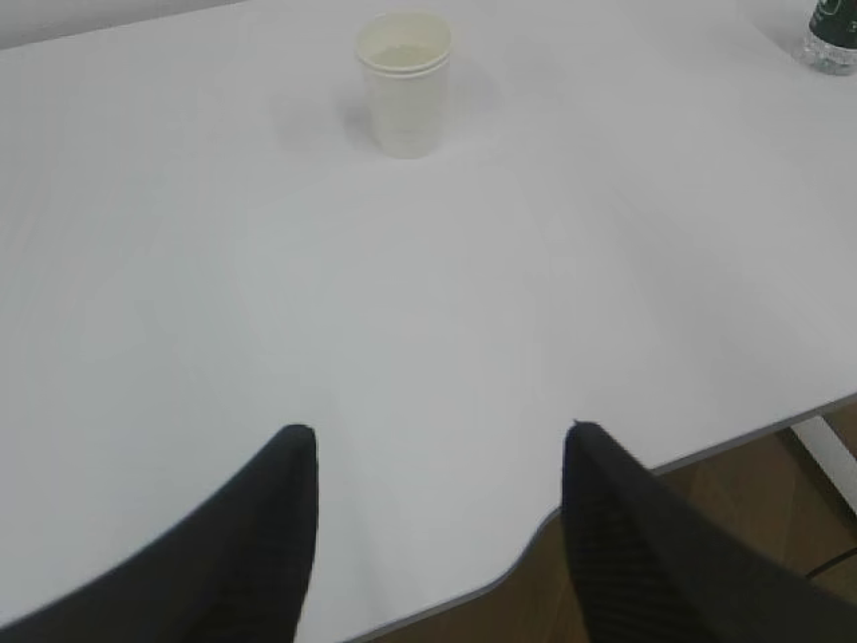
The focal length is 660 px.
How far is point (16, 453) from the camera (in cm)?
36.2
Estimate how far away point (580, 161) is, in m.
0.488
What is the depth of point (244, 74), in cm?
57.2
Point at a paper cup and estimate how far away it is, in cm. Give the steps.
Position in the image: (403, 85)
Edge pixels: (366, 85), (446, 85)
Span in pixels = 446 - 366 = 80 px
Physical span ~ 5.6 cm
Depth = focal length * physical span / span in pixels = 660 * 5.6 / 80 = 46.2 cm
